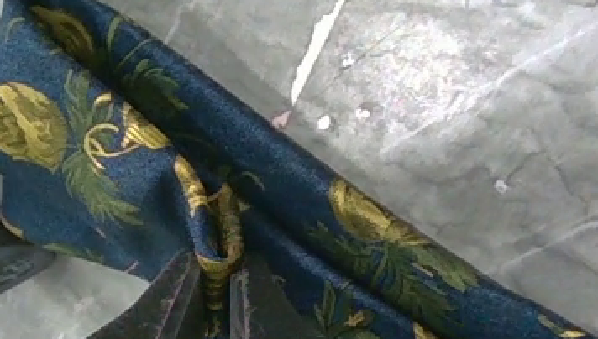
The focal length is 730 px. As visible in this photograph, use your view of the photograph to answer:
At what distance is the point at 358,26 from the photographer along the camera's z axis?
13.6 cm

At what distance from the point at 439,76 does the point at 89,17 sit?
0.082 metres

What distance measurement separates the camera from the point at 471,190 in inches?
5.27

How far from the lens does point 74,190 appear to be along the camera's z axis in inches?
5.76

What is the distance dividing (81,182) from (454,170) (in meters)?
0.073

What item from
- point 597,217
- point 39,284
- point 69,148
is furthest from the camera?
point 39,284

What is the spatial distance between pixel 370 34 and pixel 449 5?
0.052ft

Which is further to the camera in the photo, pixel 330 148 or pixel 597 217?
pixel 330 148

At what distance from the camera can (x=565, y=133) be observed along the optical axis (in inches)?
4.81

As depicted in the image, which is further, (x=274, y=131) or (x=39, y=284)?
(x=39, y=284)

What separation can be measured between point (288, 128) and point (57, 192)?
50 mm

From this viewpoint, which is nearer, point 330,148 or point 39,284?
point 330,148

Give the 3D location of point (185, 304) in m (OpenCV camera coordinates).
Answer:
(-0.017, 0.020, 0.109)

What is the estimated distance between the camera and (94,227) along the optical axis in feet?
0.490

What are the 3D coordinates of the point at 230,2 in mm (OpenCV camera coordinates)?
(-14, -34, 150)

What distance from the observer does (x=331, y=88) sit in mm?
143

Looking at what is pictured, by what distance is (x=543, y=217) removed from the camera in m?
0.128

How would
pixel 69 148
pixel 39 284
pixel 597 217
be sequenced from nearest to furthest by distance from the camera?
1. pixel 597 217
2. pixel 69 148
3. pixel 39 284

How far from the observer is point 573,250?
0.127 meters

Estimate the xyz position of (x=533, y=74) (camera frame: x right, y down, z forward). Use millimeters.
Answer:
(38, -15, 122)

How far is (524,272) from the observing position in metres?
0.133

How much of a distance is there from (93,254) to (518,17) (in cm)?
10.4
